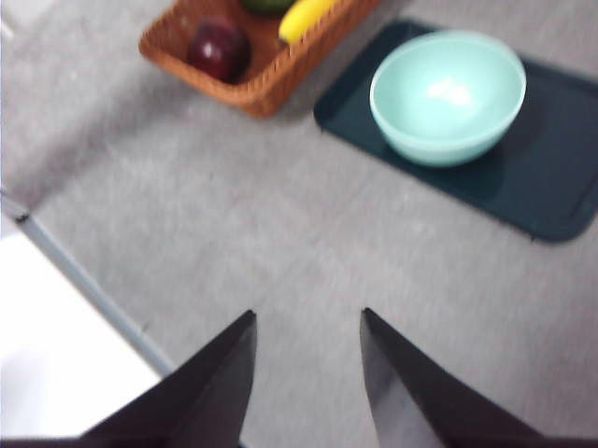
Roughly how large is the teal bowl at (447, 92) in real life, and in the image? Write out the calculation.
True span ≈ 12.2 cm
Edge pixels: (382, 133), (517, 58)
Span in the image = √((517 - 382)² + (133 - 58)²) = 154 px
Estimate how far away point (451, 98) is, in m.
0.398
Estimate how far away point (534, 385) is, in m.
0.285
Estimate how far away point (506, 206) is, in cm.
34.5
